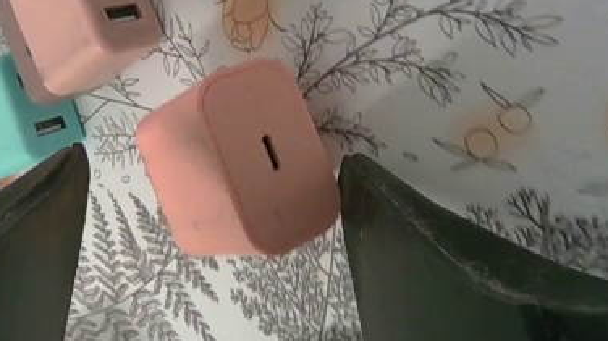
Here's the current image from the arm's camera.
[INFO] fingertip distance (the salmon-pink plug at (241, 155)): 2 centimeters
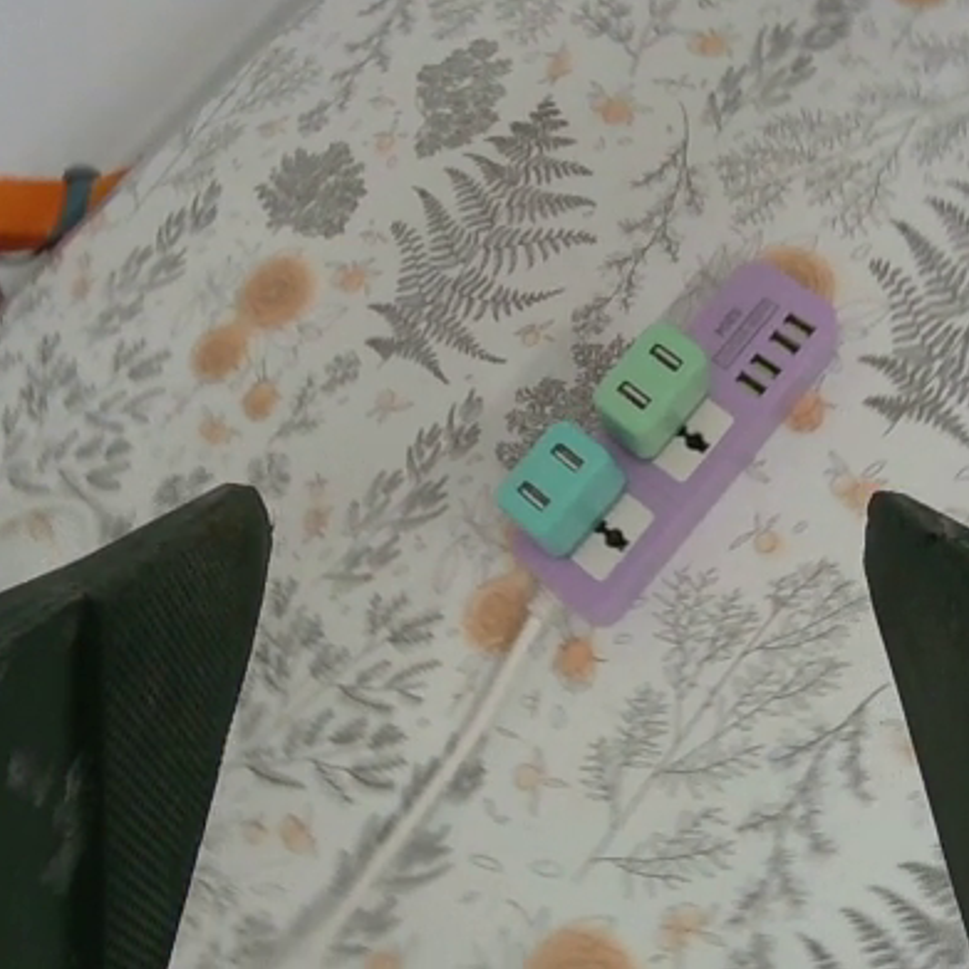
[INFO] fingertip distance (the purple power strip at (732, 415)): 24 centimeters
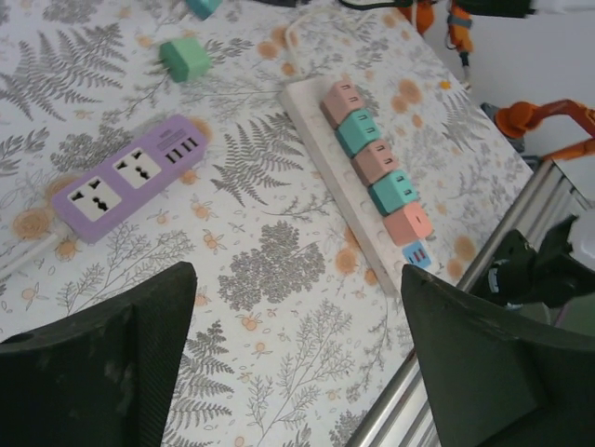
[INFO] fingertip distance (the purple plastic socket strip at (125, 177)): 27 centimeters
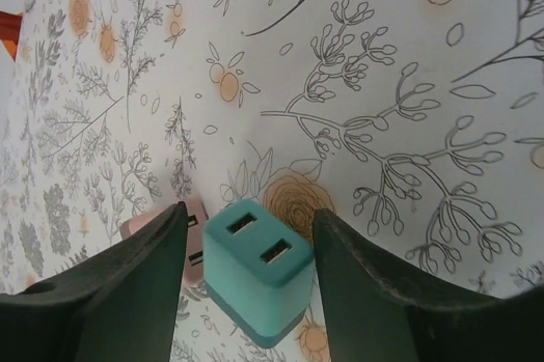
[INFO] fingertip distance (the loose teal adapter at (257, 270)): 2 centimeters
